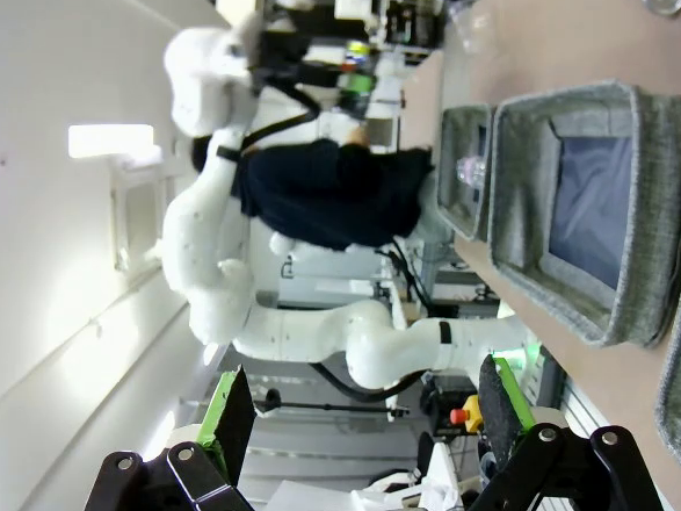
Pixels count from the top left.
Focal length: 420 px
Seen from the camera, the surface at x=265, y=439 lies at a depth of 144.8 inches.
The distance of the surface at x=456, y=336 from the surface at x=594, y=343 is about 22.4 inches.
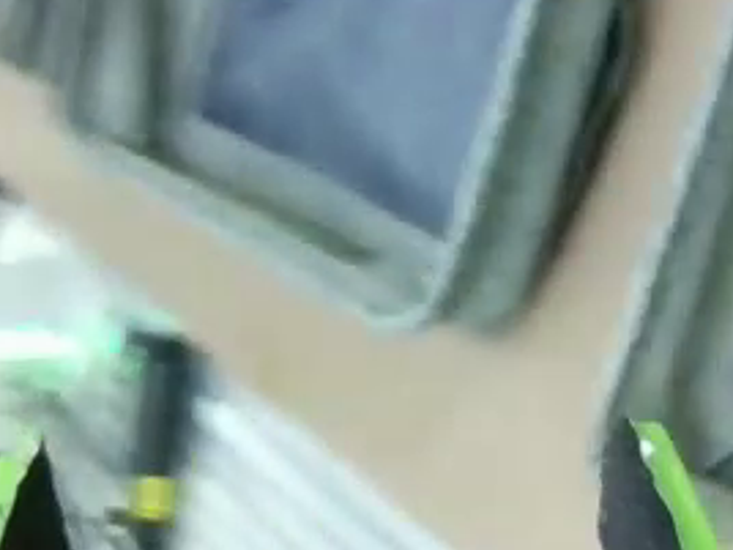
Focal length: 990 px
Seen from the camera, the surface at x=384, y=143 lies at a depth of 19.2 inches.
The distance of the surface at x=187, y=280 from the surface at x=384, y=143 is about 6.6 inches.
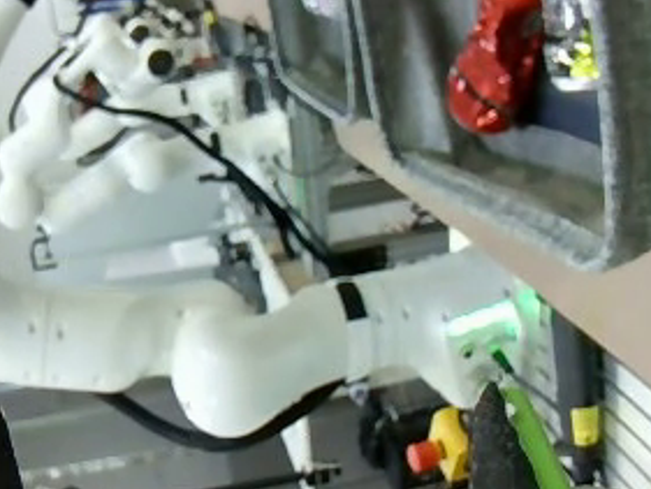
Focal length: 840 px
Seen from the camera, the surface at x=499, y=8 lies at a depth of 18.1 inches.
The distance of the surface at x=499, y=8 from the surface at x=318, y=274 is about 69.4 inches.
